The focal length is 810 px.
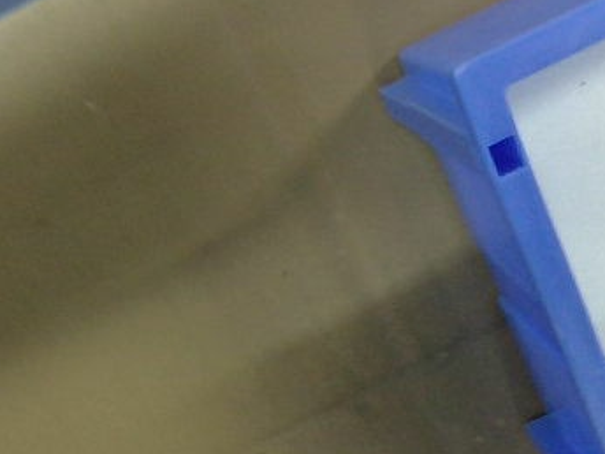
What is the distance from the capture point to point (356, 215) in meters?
0.39

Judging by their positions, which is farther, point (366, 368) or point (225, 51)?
point (366, 368)

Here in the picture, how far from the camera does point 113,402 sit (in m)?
0.40

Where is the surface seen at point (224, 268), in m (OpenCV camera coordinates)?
(-0.038, 0.020, 0.388)

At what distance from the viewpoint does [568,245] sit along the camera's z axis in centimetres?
40.0

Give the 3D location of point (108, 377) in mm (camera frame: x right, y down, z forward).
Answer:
(-97, 75, 397)

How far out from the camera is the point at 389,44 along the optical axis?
0.37 metres

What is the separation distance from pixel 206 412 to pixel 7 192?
0.479 ft

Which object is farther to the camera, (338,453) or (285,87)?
(338,453)

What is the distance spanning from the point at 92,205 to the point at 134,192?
20mm

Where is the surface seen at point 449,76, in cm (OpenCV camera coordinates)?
(4.3, -4.4, 24.6)

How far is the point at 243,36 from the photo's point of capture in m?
0.36

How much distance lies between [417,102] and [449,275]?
0.363 feet

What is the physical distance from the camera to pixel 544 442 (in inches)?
16.53

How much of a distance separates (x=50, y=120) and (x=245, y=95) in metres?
0.09

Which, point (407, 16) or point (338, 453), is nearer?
point (407, 16)

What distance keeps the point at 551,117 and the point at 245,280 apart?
0.529ft

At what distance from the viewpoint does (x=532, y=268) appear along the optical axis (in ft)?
0.88

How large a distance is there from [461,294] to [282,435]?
4.59 inches

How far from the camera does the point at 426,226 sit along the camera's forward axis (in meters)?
0.40

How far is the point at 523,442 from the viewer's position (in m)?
0.43
